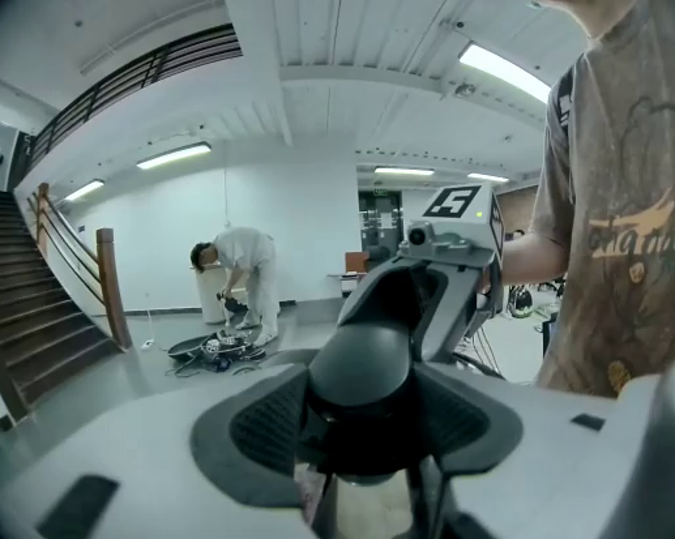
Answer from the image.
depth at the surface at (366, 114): 223 centimeters
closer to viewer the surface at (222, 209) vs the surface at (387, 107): the surface at (387, 107)
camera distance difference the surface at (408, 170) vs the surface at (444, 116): 110 centimeters
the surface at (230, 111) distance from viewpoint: 189 centimeters
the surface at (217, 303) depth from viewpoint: 232 centimeters
